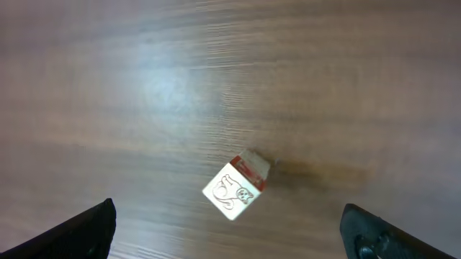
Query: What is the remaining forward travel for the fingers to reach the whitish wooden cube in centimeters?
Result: 5.7
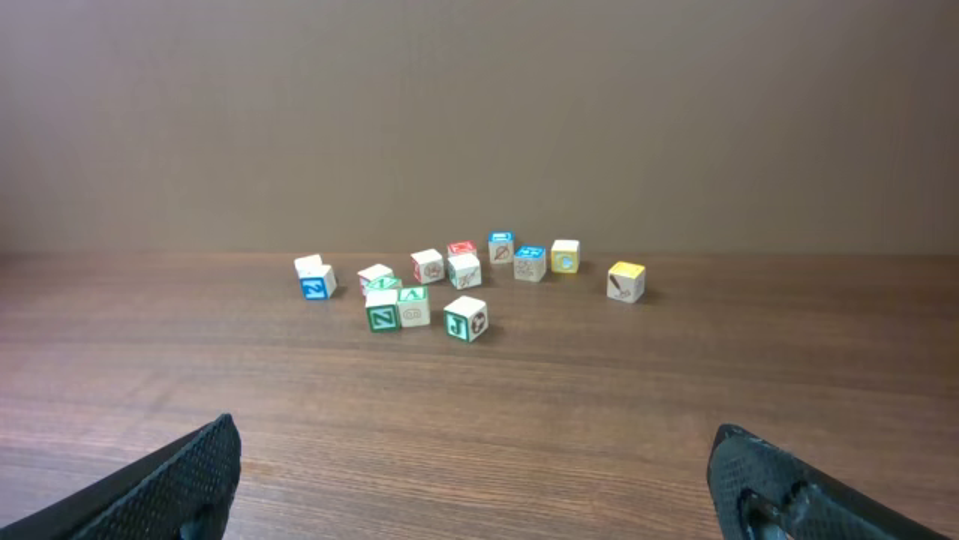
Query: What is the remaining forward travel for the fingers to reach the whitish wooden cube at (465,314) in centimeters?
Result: 32.5
